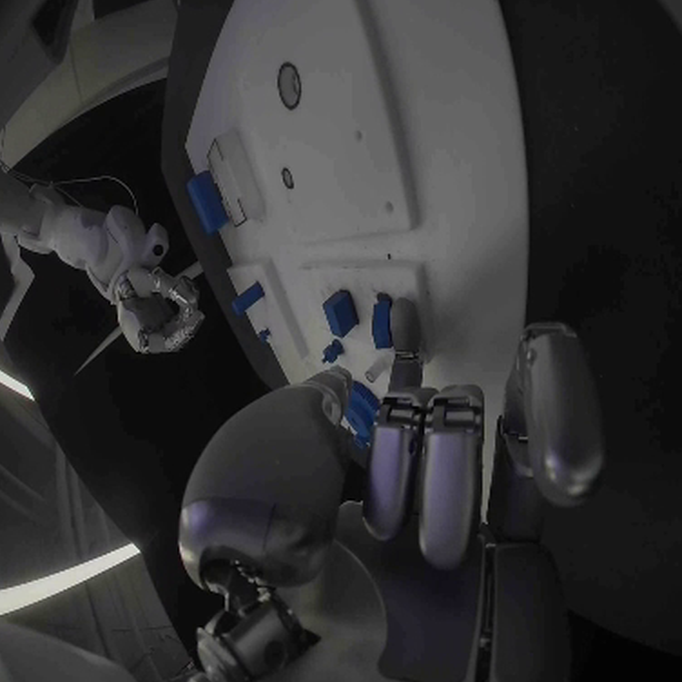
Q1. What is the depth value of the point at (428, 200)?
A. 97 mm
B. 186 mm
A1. A. 97 mm

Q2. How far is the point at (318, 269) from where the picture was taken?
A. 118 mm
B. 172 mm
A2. B. 172 mm

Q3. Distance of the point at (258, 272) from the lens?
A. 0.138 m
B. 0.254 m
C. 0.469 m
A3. B. 0.254 m

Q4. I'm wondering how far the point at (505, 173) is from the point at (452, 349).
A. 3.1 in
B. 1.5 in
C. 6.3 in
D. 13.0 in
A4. A. 3.1 in

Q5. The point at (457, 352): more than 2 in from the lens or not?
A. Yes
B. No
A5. A. Yes

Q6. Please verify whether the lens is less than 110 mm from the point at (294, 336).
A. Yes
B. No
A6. B. No

